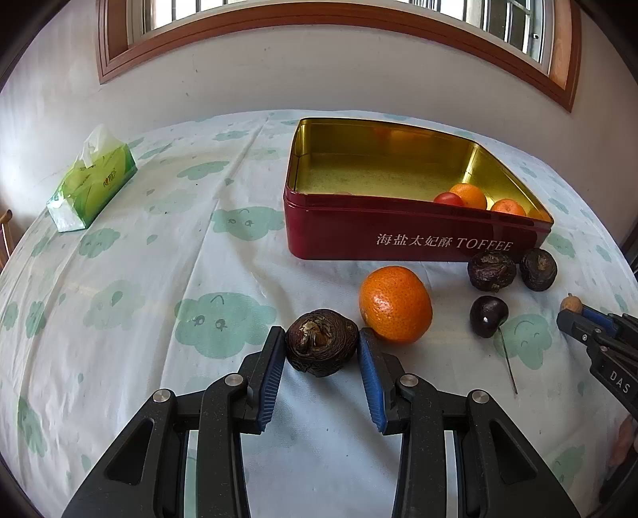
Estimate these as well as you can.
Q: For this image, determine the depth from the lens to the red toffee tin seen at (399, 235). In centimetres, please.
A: 15.3 cm.
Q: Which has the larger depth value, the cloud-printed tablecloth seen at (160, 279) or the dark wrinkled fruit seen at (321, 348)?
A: The cloud-printed tablecloth.
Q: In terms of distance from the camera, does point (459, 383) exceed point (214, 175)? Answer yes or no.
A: No.
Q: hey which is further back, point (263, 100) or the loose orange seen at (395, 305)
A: Point (263, 100).
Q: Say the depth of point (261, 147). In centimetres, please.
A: 30.1 cm.
